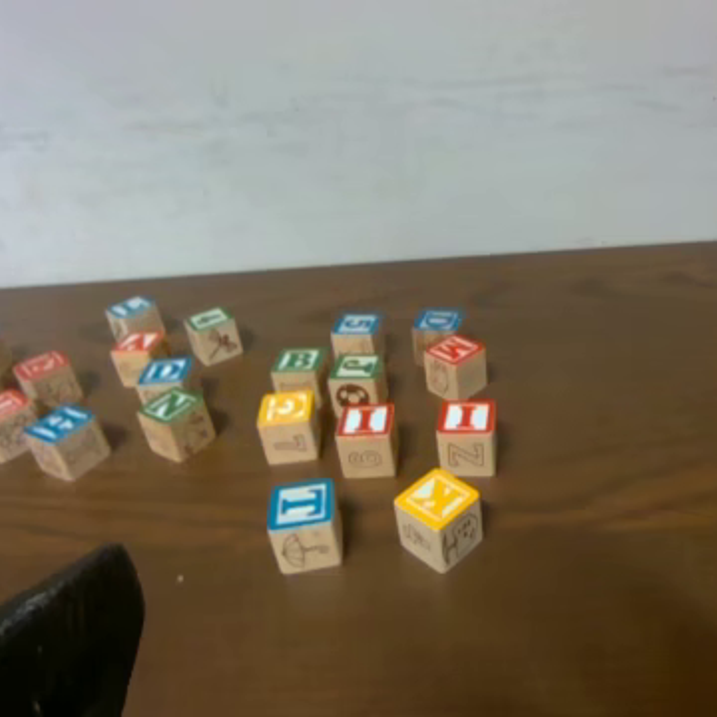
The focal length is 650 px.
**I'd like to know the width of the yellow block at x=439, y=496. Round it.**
~3 cm

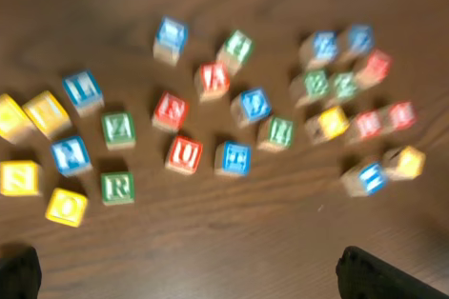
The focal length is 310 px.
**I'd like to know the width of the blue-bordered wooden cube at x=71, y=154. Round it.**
~3 cm

